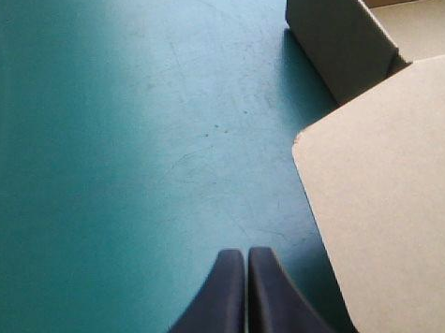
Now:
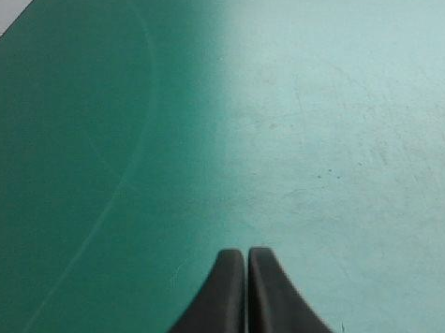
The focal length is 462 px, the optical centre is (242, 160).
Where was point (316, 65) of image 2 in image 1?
[185, 5]
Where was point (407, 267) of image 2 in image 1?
[302, 212]
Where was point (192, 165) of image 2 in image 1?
[67, 151]
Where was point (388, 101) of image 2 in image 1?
[265, 34]
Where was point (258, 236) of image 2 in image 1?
[153, 216]
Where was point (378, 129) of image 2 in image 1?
[259, 69]
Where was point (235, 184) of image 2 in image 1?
[119, 164]
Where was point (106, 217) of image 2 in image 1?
out of view
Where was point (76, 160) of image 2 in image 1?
out of view
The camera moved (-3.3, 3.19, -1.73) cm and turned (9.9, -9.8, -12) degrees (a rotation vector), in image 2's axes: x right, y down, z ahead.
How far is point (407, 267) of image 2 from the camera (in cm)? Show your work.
Match in image 1: (302, 212)
Lens distortion: small
With the camera's turn undone = (302, 212) rotated by (-9.9, 9.8, 12) degrees = (367, 319)
Shift in y = 319 - 267 = 52 px
Pixels from centre = 319 - 160 = 159 px
Depth = (focal length * move down - pixels from centre * move ahead) / shift = (462 * 3.19 - 159 * (-1.73)) / 52 = (1473.78 - (-275.07)) / 52 = 1748.85 / 52 = 33.6 cm
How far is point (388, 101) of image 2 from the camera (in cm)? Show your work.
Match in image 1: (265, 34)
Lens distortion: small
With the camera's turn undone = (265, 34) rotated by (-9.9, 9.8, 12) degrees = (361, 130)
Shift in y = 130 - 101 = 29 px
Pixels from centre = 130 - 160 = -30 px
Depth = (focal length * move down - pixels from centre * move ahead) / shift = (462 * 3.19 - (-30) * (-1.73)) / 29 = (1473.78 - 51.9) / 29 = 1421.88 / 29 = 49.0 cm
